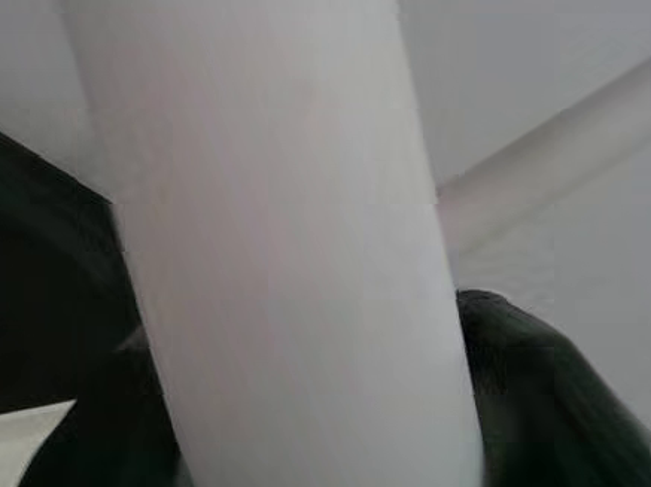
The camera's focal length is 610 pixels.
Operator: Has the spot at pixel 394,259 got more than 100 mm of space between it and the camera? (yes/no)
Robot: no
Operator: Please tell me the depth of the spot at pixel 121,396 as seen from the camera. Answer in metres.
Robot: 0.064
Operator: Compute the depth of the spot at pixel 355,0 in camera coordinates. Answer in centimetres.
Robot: 6.2
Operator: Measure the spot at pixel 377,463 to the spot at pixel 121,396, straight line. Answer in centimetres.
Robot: 2.8
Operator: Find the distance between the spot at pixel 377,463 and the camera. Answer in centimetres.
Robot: 5.9
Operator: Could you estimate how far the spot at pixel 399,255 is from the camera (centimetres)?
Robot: 6.1
